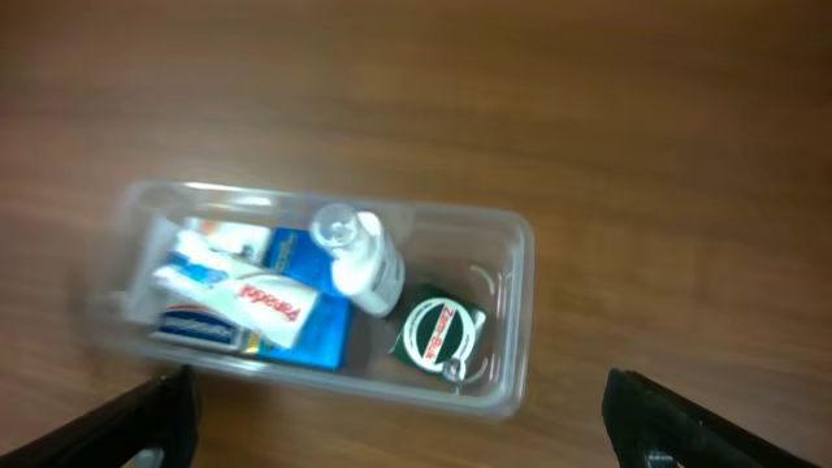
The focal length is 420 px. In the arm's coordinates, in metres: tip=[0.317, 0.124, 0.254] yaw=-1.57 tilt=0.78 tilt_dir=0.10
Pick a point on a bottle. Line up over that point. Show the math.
Bottle: pixel (347, 232)
Spot straight below the gripper: (446, 385)
Error right in the image ≈ -0.051 m
Error up in the image ≈ 0.084 m
Image right, in the arm's axes = (cos(yaw), sin(yaw)) = (cos(-1.57), sin(-1.57)) = (0.001, -1.000)
Image up, in the arm's axes = (-sin(yaw), cos(yaw)) = (1.000, 0.001)
Move = error right × image right + error up × image up = -0.051 × (0.001, -1.000) + 0.084 × (1.000, 0.001) = (0.084, 0.051) m
Goal = tip + move = (0.317, 0.124) + (0.084, 0.051) = (0.401, 0.175) m
Length of the move = √(0.084² + 0.051²) = 0.098 m
Lined up before the move (within 0.02 m)? 0.098 ≥ 0.02, so no
